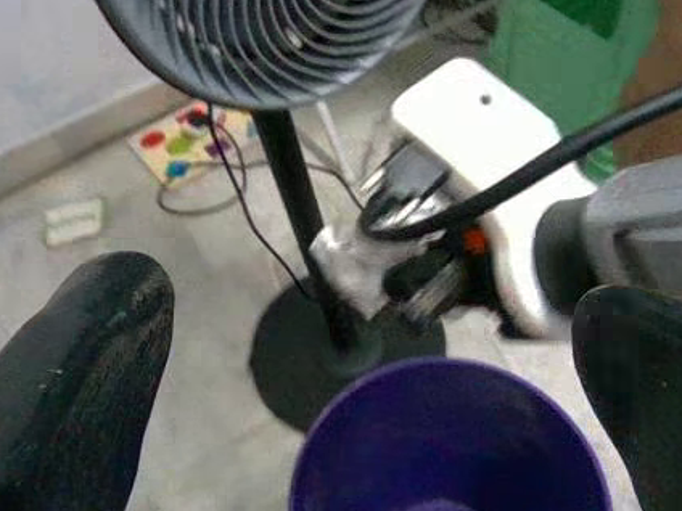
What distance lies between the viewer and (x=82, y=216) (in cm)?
122.1

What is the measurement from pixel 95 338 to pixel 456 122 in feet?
0.604

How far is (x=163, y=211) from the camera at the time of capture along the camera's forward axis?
3.937 ft

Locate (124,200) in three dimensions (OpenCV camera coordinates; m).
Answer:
(-0.407, -0.104, 1.230)

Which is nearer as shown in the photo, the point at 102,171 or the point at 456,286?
the point at 456,286

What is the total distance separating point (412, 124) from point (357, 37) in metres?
0.278

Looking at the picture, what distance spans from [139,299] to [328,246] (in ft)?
0.675

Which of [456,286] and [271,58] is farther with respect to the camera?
[271,58]

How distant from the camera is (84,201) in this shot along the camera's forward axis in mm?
1242

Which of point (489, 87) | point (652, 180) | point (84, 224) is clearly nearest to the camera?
point (652, 180)

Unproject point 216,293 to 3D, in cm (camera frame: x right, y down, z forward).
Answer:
(-20.4, 6.2, 107.1)

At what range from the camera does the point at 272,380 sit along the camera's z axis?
94.0 centimetres

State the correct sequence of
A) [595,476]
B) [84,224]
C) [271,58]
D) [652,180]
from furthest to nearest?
[84,224], [595,476], [271,58], [652,180]

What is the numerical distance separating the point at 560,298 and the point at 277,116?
45.4cm

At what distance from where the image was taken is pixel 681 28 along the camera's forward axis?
2.071 feet

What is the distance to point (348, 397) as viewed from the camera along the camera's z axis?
620 mm

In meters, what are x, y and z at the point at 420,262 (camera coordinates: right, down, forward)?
(0.032, 0.003, 0.268)

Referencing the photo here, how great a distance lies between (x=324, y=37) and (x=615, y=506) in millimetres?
672

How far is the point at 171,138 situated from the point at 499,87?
1.160 metres

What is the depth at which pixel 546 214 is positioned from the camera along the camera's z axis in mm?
233

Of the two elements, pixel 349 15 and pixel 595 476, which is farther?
pixel 595 476

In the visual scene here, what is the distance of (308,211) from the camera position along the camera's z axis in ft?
2.424

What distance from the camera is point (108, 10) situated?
0.393 metres
